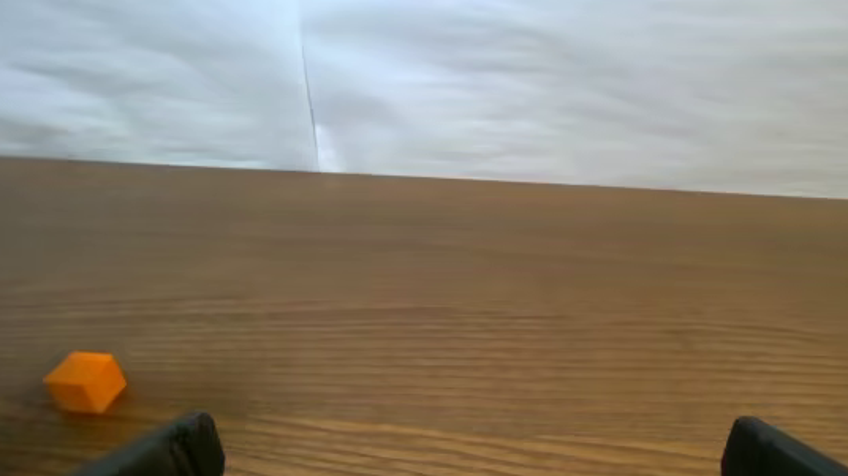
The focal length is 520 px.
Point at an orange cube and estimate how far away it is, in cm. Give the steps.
Location: (87, 383)
Opposite edges: (64, 359), (110, 405)
Size in the image = sqrt((110 - 64)^2 + (405 - 359)^2) = 65 px
Physical size: about 4.0 cm
Distance = focal length * physical size / size in the image = 520 * 4.0 / 65 = 32.0 cm
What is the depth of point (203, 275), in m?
0.452
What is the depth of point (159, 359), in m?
0.362
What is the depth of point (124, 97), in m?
0.615
